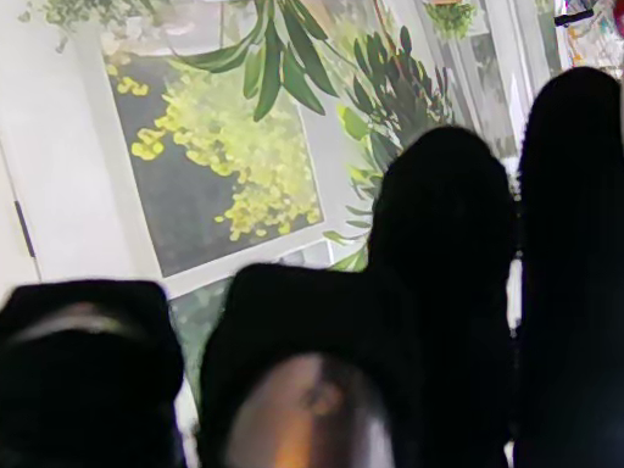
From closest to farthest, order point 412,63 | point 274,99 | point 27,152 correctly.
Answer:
point 27,152
point 274,99
point 412,63

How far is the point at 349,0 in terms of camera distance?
760 millimetres

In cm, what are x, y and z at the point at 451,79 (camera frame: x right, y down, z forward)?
(21.5, -23.6, 99.5)

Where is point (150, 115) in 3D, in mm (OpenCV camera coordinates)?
(-126, -95, 539)

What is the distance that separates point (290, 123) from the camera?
663mm

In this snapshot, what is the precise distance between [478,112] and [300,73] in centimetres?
49.9

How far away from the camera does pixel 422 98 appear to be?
885 mm

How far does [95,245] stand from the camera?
498mm

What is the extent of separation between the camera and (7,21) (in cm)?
45.8

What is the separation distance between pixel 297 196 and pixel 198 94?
0.477ft

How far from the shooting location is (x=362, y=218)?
0.732m

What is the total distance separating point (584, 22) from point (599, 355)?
1373 mm

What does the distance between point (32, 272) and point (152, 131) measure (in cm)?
14.6

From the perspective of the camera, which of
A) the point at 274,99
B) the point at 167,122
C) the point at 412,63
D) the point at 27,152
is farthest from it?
the point at 412,63

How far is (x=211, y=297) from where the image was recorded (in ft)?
1.901

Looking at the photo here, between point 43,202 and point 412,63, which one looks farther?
point 412,63

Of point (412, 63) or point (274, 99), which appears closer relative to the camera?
point (274, 99)

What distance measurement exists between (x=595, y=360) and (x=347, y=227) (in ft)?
2.032

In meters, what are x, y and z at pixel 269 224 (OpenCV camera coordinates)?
(-0.037, -0.009, 0.633)

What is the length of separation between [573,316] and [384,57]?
754 mm

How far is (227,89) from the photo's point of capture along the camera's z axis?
601 millimetres

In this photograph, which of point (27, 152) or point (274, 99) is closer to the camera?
point (27, 152)

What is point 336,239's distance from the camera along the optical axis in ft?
2.298
